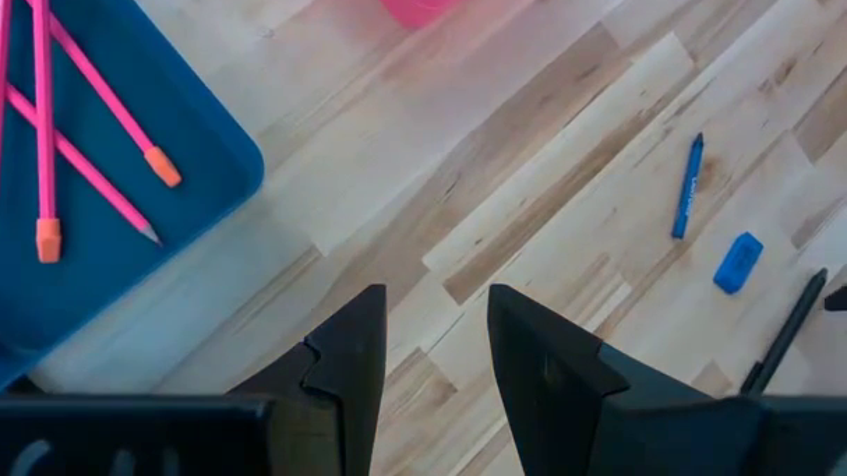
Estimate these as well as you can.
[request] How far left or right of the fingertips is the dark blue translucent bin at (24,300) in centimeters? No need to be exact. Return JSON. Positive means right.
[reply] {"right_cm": -23}
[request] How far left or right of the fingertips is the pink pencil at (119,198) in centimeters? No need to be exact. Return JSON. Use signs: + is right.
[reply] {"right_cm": -18}
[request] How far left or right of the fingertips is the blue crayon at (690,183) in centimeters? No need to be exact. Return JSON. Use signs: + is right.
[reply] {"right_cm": 22}
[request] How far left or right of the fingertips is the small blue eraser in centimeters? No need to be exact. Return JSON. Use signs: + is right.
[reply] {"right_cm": 26}
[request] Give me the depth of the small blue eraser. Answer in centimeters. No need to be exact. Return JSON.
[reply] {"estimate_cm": 37}
